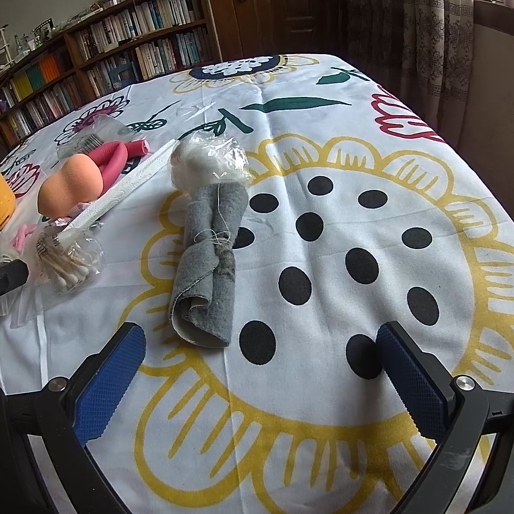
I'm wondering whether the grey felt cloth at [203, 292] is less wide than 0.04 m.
Yes

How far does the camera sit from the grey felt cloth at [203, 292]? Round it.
0.11 m

